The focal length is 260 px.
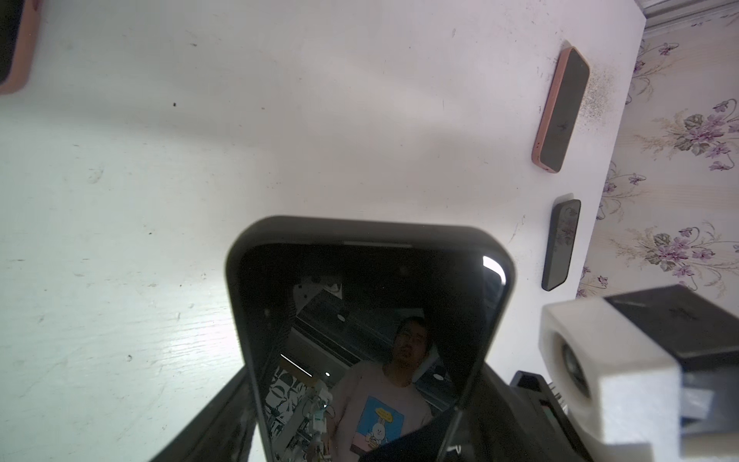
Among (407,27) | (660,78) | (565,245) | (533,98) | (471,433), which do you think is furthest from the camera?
(660,78)

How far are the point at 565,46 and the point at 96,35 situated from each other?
49.8cm

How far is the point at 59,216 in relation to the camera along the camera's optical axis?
0.472 ft

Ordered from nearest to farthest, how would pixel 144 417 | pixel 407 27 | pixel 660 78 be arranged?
pixel 144 417
pixel 407 27
pixel 660 78

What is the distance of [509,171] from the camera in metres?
0.349

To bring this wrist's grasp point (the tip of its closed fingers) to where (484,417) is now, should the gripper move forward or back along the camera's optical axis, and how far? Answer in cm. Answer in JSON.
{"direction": "back", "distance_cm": 2.7}

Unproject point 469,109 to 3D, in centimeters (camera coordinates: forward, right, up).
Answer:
(28.9, 11.7, 12.4)

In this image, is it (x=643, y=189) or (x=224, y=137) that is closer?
(x=224, y=137)

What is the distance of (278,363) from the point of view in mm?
86

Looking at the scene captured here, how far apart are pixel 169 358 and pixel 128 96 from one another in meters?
0.163

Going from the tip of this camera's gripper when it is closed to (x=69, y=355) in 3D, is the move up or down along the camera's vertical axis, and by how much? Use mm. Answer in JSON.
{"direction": "down", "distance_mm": 23}

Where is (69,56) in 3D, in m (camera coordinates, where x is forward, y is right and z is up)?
(0.134, -0.154, 0.084)

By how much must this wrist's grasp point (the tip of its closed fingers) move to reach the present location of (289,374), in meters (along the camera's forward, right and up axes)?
(-0.007, -0.026, 0.004)

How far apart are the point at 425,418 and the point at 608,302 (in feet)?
0.264

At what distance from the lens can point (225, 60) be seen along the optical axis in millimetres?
168

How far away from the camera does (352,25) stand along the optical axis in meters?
0.205

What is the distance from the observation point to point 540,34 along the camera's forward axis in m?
0.328

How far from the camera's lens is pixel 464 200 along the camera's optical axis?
314 mm

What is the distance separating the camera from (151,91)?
0.153m

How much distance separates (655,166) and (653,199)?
0.062 metres

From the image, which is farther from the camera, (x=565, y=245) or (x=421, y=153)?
(x=565, y=245)

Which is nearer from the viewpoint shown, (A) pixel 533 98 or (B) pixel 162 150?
(B) pixel 162 150

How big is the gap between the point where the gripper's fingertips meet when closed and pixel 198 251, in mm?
149

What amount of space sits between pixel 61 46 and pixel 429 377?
229 mm

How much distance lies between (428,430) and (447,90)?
271 millimetres

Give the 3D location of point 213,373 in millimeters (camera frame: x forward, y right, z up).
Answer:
(203, -119, -106)

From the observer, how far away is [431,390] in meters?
0.093
